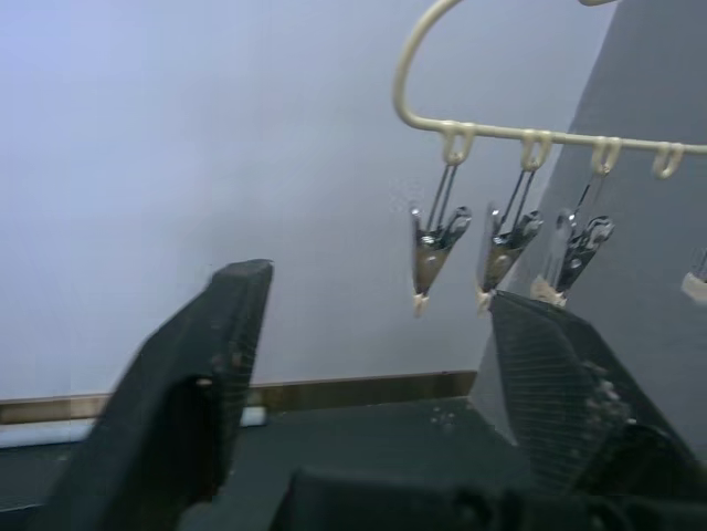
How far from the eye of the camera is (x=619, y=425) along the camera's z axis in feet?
0.21

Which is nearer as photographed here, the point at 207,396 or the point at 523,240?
the point at 207,396

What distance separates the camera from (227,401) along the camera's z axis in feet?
0.22

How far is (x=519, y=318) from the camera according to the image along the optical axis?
93mm

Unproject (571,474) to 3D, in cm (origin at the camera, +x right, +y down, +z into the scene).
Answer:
(3.6, 3.4, 6.9)

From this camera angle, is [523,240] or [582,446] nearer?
[582,446]

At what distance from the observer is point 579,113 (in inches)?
35.85

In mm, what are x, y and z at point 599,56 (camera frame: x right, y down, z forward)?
(503, -421, 857)

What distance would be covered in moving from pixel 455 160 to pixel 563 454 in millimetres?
170

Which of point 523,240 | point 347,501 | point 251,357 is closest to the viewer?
point 347,501

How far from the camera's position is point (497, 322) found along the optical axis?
0.11m

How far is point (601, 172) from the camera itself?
0.28 meters

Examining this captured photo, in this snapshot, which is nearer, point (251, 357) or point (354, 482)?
point (354, 482)

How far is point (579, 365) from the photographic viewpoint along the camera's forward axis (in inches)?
2.79

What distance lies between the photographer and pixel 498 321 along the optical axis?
10.6 centimetres

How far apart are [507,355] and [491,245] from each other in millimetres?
163

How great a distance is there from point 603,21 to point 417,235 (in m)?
0.91

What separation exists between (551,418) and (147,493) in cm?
6.5

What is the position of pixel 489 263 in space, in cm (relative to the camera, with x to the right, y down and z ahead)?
(8.4, -0.1, 26.0)

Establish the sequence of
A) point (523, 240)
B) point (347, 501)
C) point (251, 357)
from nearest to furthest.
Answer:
point (347, 501), point (251, 357), point (523, 240)

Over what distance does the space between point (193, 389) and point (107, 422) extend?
1.2 centimetres

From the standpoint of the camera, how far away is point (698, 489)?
61 millimetres

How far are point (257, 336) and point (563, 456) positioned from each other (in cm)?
5.9
